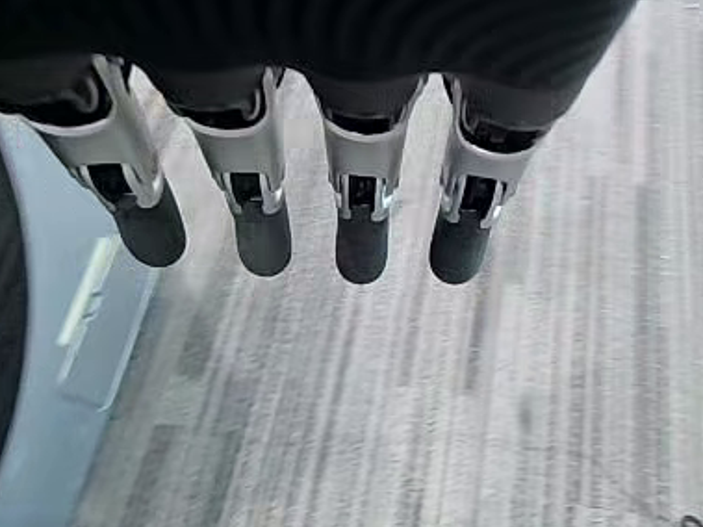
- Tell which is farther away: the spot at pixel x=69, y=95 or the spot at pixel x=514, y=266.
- The spot at pixel x=514, y=266.
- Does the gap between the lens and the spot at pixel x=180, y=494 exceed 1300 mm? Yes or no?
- No.
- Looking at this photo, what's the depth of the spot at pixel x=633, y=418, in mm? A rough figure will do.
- 588 mm.
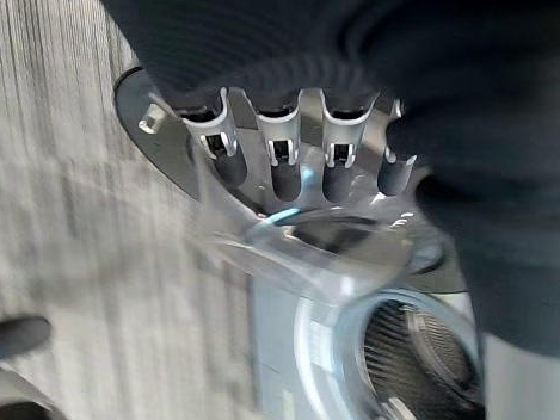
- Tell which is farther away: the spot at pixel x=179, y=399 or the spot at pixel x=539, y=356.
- The spot at pixel x=179, y=399.
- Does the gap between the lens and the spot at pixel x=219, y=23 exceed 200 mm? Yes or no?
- No.
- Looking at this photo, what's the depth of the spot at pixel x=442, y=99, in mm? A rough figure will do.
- 57 mm.
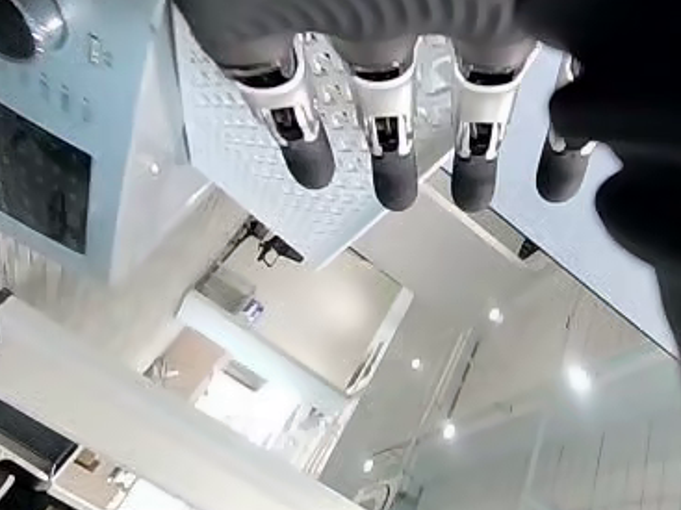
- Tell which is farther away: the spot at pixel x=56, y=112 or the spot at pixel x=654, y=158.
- The spot at pixel x=56, y=112.
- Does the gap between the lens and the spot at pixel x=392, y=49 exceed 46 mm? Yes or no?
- Yes.
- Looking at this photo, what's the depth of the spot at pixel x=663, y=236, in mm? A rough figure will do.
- 57 mm.
